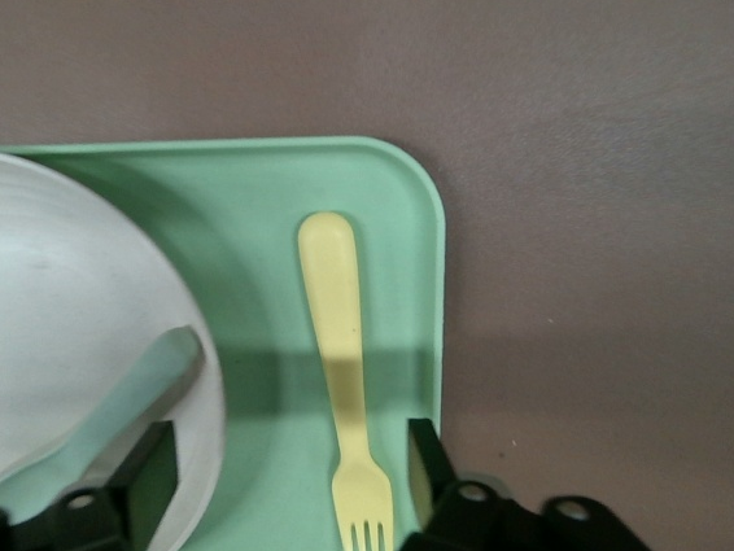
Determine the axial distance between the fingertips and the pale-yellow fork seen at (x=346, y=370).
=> 1.7 in
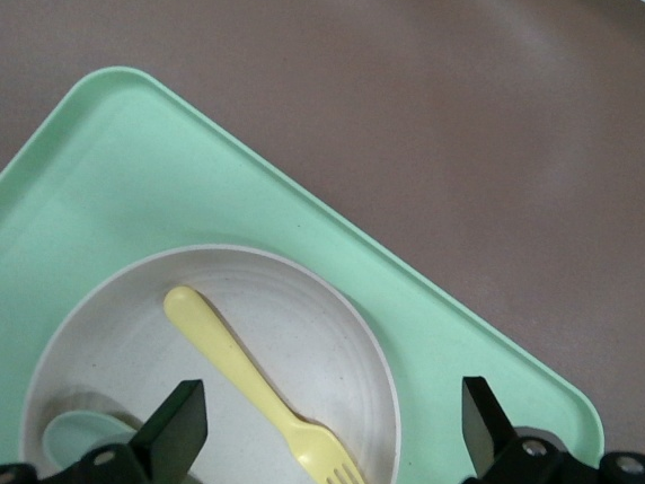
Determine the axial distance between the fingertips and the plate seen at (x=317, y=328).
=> 3.6 in
